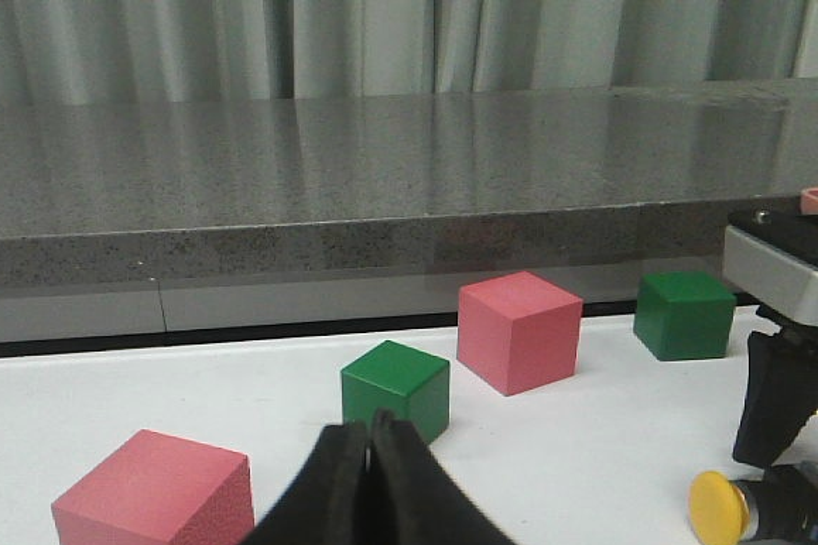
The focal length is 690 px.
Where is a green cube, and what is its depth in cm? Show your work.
Location: (401, 380)
Edges: (340, 373), (448, 403)
Span in the image = √((448 - 340)² + (403 - 373)²) = 112 px
Real span ≈ 6.7 cm
Depth = focal length · real span / span in the image = 690 · 6.7 / 112 = 41.3 cm
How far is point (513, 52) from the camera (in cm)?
102.7
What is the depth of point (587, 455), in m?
0.409
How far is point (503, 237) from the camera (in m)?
0.525
